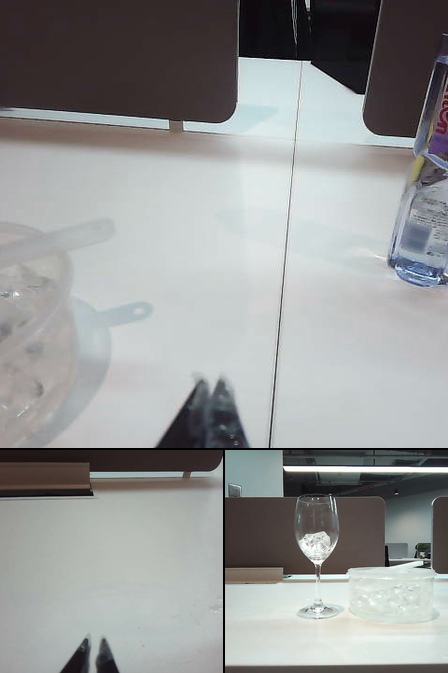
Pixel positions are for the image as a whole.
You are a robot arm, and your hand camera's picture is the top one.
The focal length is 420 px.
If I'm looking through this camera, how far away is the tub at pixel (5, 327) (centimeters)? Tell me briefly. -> The distance between the lens and the tub at pixel (5, 327) is 29.1 cm.
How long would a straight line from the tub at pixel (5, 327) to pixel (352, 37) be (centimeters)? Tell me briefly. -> The distance separating the tub at pixel (5, 327) and pixel (352, 37) is roughly 289.5 cm.
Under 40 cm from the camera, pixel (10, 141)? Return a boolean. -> False
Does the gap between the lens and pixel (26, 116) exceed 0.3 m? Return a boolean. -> True
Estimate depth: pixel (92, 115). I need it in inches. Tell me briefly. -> Looking through the camera, pixel (92, 115) is about 29.4 in away.
